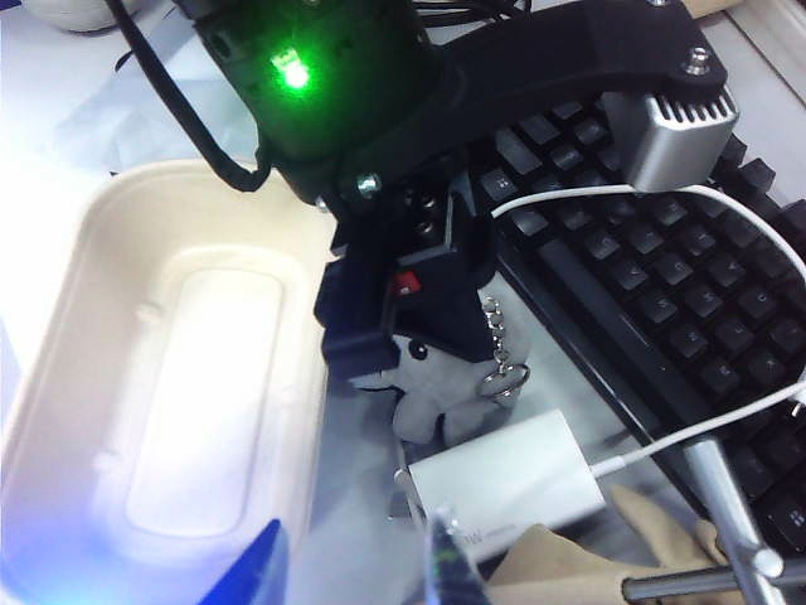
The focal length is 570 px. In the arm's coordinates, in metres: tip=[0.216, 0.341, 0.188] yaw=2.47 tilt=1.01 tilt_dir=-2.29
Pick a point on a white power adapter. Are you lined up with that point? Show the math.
White power adapter: at (504, 485)
Going straight down, the gripper lands at: (360, 561)
Gap right in the image ≈ 0.054 m
Gap up in the image ≈ 0.027 m
Image right, in the arm's axes = (cos(yaw), sin(yaw)) = (cos(2.47), sin(2.47)) = (-0.783, 0.622)
Image up, in the arm's axes = (-sin(yaw), cos(yaw)) = (-0.622, -0.783)
Move = gap right × image right + gap up × image up = 0.054 × (-0.783, 0.622) + 0.027 × (-0.622, -0.783) = (-0.059, 0.012) m
Target = tip + move = (0.216, 0.341) + (-0.059, 0.012) = (0.157, 0.353) m
Distance to move = √((-0.059)² + 0.012²) = 0.060 m
Lined up (within 0.02 m)? 0.060 ≥ 0.02, so no
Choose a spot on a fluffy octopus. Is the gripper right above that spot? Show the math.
Fluffy octopus: at (445, 385)
Going straight down, the gripper lands at: (360, 561)
Gap right in the image ≈ 0.031 m
Gap up in the image ≈ 0.065 m
Image right, in the arm's axes = (cos(yaw), sin(yaw)) = (cos(2.47), sin(2.47)) = (-0.783, 0.622)
Image up, in the arm's axes = (-sin(yaw), cos(yaw)) = (-0.622, -0.783)
Move = gap right × image right + gap up × image up = 0.031 × (-0.783, 0.622) + 0.065 × (-0.622, -0.783) = (-0.065, -0.032) m
Target = tip + move = (0.216, 0.341) + (-0.065, -0.032) = (0.151, 0.309) m
Distance to move = √((-0.065)² + (-0.032)²) = 0.072 m
Lined up (within 0.02 m)? 0.072 ≥ 0.02, so no
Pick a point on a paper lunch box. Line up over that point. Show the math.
Paper lunch box: at (90, 416)
Going straight down, the gripper lands at: (360, 561)
Gap right in the image ≈ -0.118 m
Gap up in the image ≈ 0.054 m
Image right, in the arm's axes = (cos(yaw), sin(yaw)) = (cos(2.47), sin(2.47)) = (-0.783, 0.622)
Image up, in the arm's axes = (-sin(yaw), cos(yaw)) = (-0.622, -0.783)
Move = gap right × image right + gap up × image up = -0.118 × (-0.783, 0.622) + 0.054 × (-0.622, -0.783) = (0.059, -0.116) m
Target = tip + move = (0.216, 0.341) + (0.059, -0.116) = (0.275, 0.225) m
Distance to move = √(0.059² + (-0.116)²) = 0.130 m
Lined up before the move (within 0.02 m)? 0.130 ≥ 0.02, so no
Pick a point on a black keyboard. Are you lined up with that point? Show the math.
Black keyboard: at (655, 291)
Going straight down, the gripper lands at: (360, 561)
Gap right in the image ≈ 0.128 m
Gap up in the image ≈ 0.115 m
Image right, in the arm's axes = (cos(yaw), sin(yaw)) = (cos(2.47), sin(2.47)) = (-0.783, 0.622)
Image up, in the arm's axes = (-sin(yaw), cos(yaw)) = (-0.622, -0.783)
Move = gap right × image right + gap up × image up = 0.128 × (-0.783, 0.622) + 0.115 × (-0.622, -0.783) = (-0.172, -0.010) m
Target = tip + move = (0.216, 0.341) + (-0.172, -0.010) = (0.044, 0.331) m
Distance to move = √((-0.172)² + (-0.010)²) = 0.172 m
Lined up (within 0.02 m)? 0.172 ≥ 0.02, so no
